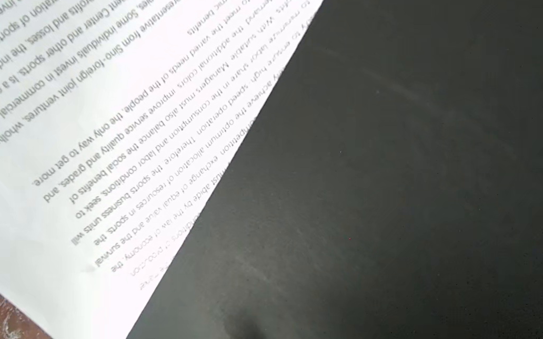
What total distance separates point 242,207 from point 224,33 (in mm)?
66

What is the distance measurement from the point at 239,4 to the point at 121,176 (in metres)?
0.082

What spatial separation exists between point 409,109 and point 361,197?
0.095 feet

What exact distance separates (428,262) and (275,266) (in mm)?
48

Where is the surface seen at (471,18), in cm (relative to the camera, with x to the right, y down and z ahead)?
(5.7, -4.0, 10.8)

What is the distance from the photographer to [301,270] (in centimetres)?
11.8

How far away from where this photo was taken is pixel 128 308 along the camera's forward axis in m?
0.149

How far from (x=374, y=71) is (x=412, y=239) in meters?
0.051

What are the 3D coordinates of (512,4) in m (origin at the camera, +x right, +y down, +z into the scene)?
(0.065, -0.042, 0.104)

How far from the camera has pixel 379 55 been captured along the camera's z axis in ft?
0.386

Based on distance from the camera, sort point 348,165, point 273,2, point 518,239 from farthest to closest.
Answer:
1. point 273,2
2. point 348,165
3. point 518,239

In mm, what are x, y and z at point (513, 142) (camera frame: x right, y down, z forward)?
(64, -6, 99)

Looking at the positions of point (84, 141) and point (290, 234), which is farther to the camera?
point (84, 141)

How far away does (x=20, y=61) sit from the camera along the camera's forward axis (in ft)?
0.475

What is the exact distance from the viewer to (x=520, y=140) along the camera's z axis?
0.322ft

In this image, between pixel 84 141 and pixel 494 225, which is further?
pixel 84 141

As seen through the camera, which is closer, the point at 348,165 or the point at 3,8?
the point at 348,165

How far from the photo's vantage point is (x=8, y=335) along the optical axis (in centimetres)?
18.7

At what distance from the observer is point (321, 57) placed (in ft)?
0.414

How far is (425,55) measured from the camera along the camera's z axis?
111mm

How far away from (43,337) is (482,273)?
0.198 metres

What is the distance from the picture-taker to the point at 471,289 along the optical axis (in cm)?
9.8

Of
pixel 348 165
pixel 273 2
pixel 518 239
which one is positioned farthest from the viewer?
pixel 273 2
